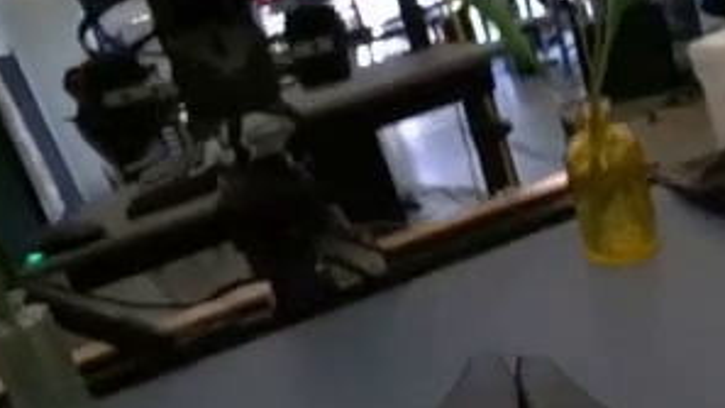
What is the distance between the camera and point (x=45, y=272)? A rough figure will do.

approximately 112 centimeters

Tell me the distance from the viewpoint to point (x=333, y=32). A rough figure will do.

approximately 62 centimeters

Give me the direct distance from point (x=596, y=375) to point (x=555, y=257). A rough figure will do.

approximately 22 centimeters

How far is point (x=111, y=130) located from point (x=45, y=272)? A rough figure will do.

approximately 61 centimeters

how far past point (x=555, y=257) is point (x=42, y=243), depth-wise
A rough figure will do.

approximately 47 centimeters

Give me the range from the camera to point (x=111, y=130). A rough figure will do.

approximately 59 centimeters

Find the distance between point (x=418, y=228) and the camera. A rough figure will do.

approximately 85 centimeters

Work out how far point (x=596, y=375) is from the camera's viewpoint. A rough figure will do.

approximately 48 centimeters

